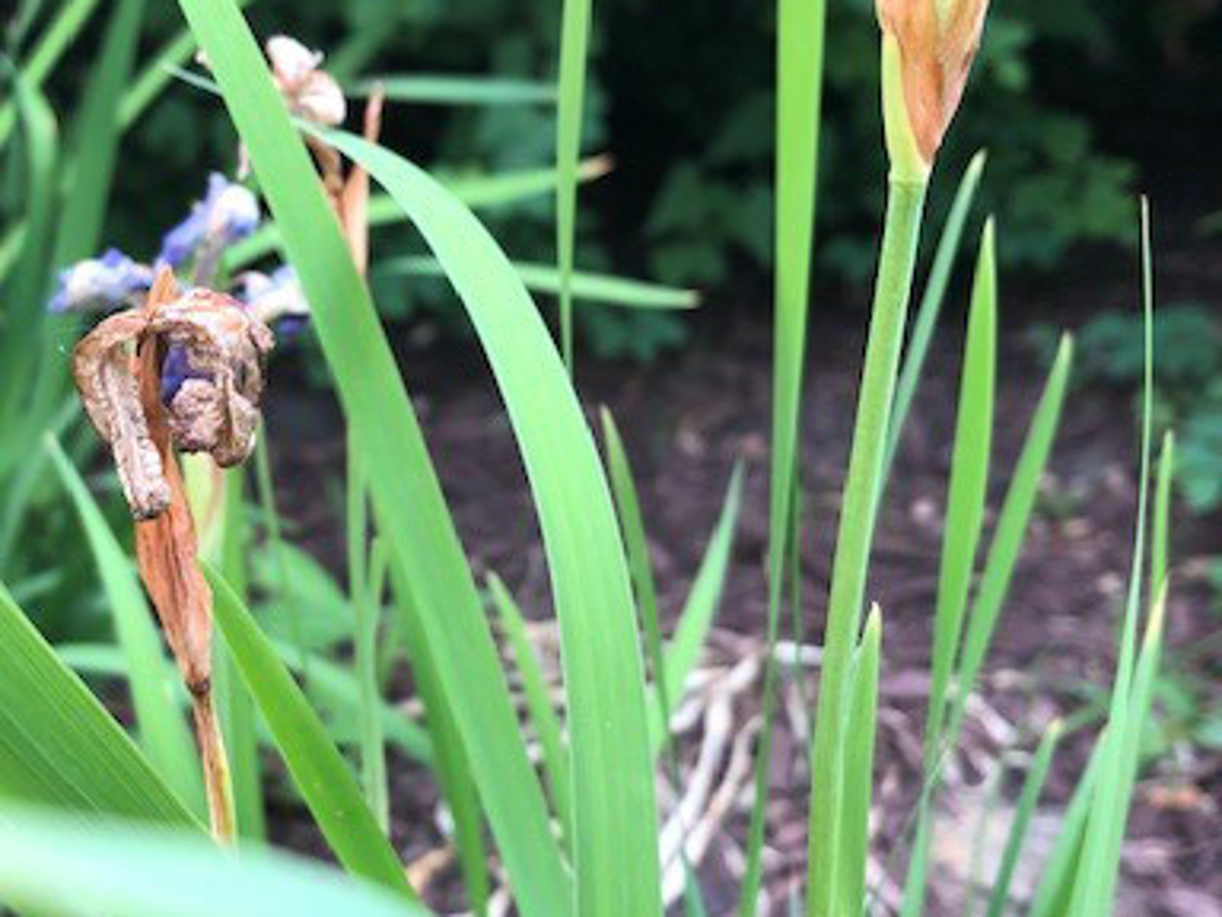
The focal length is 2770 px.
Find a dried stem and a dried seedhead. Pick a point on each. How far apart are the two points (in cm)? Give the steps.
Dried stem: at (195, 670), depth ≈ 46.5 cm
Dried seedhead: at (195, 399), depth ≈ 45.4 cm
Gap across the image ≈ 4.5 cm
Depth gap = 46.5 - 45.4 = 1.1 cm
Distance = √(gap across the image² + depth gap²) = √(4.5² + 1.1²) = 4.6 cm
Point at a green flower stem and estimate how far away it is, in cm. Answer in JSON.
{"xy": [822, 816], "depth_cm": 50.8}
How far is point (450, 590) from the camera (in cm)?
52.5
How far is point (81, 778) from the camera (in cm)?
40.8
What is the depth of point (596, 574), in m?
0.489
